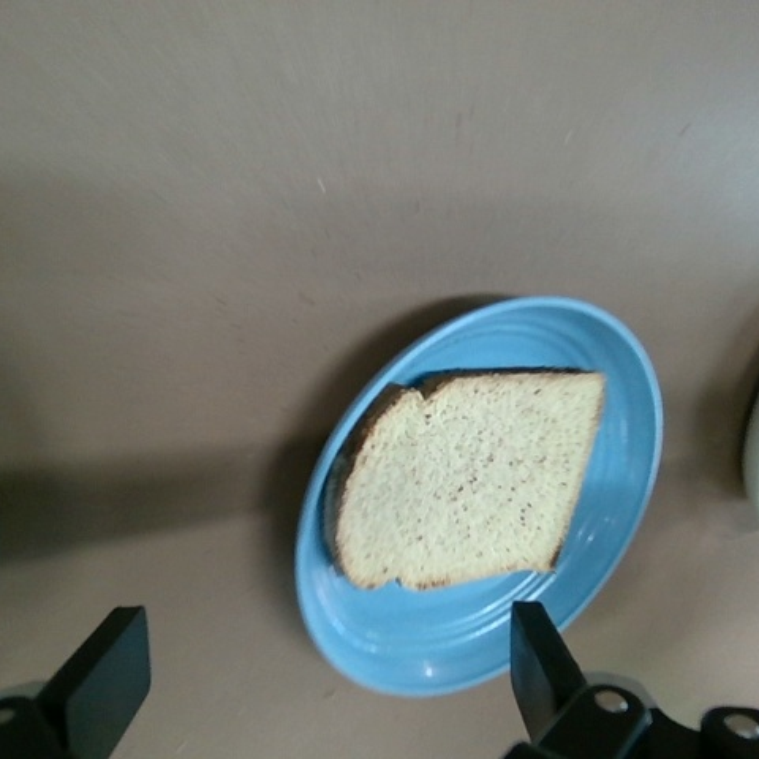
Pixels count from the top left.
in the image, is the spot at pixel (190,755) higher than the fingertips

No.

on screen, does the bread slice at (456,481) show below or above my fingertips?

Above.

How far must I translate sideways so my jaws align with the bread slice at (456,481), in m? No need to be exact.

Right by 0.05 meters.

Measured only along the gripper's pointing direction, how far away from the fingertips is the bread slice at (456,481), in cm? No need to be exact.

About 10 centimeters.

